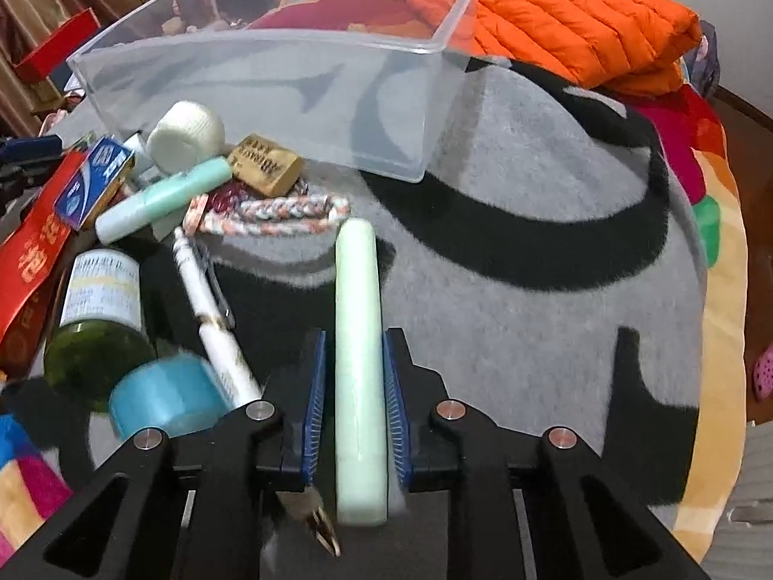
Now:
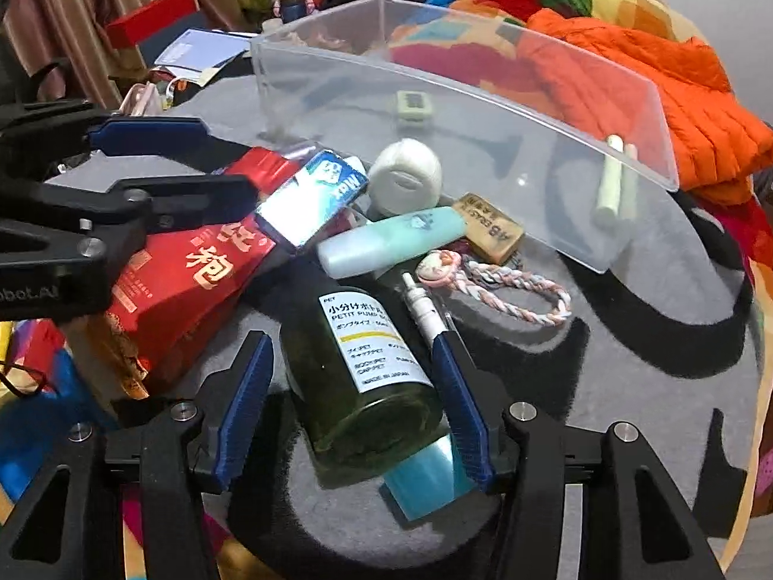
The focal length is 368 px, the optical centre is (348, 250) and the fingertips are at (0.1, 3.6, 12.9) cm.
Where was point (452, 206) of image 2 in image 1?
[231, 152]
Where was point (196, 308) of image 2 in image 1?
[21, 299]
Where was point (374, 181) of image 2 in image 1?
[150, 151]
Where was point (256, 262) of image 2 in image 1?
[59, 249]
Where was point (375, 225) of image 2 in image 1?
[146, 189]
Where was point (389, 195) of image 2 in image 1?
[167, 159]
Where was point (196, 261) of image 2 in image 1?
[25, 260]
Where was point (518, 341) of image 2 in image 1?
[291, 276]
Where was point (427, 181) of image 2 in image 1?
[192, 137]
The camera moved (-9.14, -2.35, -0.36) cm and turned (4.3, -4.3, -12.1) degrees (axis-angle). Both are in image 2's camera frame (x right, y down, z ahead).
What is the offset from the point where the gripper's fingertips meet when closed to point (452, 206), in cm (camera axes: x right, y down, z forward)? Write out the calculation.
Same point in image 1: (231, 152)
Lens distortion: small
Without the rotation = (231, 152) rotated by (-4.3, 4.3, 12.1) degrees = (282, 164)
Disparity in x = 282 − 452 = -170 px
Pixels from centre = 282 − 348 = -66 px
Depth = (focal length × move right − pixels from centre × move ahead) / disparity = (368 × (-9.14) − (-66) × (-0.36)) / (-170) = (-3363.52 − 23.76) / (-170) = -3387.28 / (-170) = 19.9 cm
Right of the camera ≈ 5.8 cm
Down from the camera ≈ -2.4 cm
From the fingertips = (right, down, depth) − fingertips = (5.8, -2.4, 19.9) − (0.1, 3.6, 12.9) = (5.7, -6.0, 7.0) cm
Between the fingers? no
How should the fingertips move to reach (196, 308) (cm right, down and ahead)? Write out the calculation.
Same point in image 1: (21, 299)
Lens distortion: too large to triangulate
Depth ≈ 14.0 cm
Right of the camera ≈ -6.2 cm
Down from the camera ≈ 2.4 cm
From the fingertips = (right, down, depth) − fingertips = (-6.2, 2.4, 14.0) − (0.1, 3.6, 12.9) = (-6.3, -1.2, 1.1) cm
Between the fingers? no
